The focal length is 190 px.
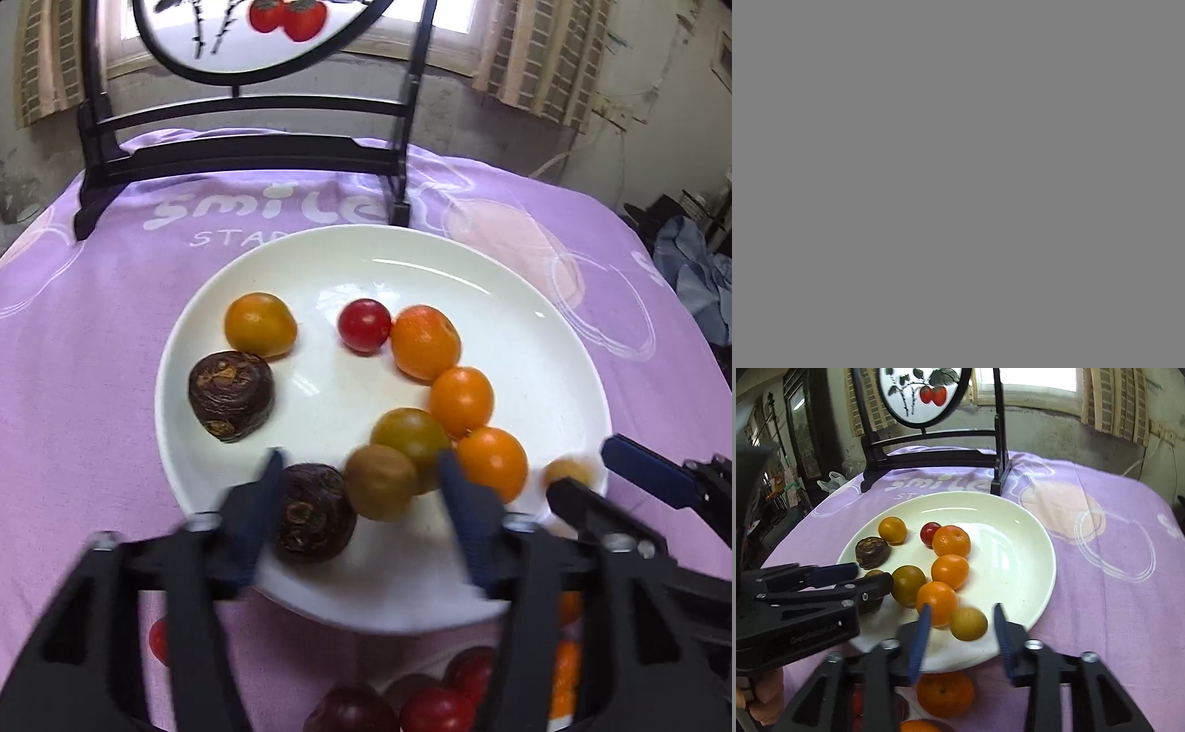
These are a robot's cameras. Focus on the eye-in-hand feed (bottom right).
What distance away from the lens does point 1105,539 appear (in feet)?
0.71

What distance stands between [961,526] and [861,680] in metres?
0.23

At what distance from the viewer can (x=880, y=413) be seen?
83.3cm

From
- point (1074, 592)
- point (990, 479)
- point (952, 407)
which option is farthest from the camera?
point (990, 479)

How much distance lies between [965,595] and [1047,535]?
110 millimetres

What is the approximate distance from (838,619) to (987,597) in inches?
5.60

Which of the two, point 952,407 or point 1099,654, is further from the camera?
point 952,407

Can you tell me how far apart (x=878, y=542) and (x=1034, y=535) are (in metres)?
0.19

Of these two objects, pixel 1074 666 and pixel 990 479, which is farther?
pixel 990 479

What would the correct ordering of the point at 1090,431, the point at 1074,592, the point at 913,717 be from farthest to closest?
the point at 1090,431 > the point at 1074,592 > the point at 913,717

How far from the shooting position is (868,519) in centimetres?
32.1

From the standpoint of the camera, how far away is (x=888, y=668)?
0.06 m

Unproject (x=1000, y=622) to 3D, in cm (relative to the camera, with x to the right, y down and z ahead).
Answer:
(2.2, 3.9, 9.7)

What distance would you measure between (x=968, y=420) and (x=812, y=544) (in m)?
0.92

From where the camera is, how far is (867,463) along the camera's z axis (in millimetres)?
435

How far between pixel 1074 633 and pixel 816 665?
28.1 centimetres

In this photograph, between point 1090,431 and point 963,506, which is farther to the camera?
point 1090,431

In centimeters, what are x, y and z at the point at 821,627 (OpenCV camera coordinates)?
(-6.2, 3.3, 6.4)

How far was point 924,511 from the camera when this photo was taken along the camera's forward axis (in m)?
0.29

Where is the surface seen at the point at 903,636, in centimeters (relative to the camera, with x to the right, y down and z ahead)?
(-2.8, 4.1, 8.2)

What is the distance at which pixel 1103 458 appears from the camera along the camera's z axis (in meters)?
0.68

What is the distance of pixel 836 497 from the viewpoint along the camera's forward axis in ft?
1.39

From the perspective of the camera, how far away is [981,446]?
0.93 m
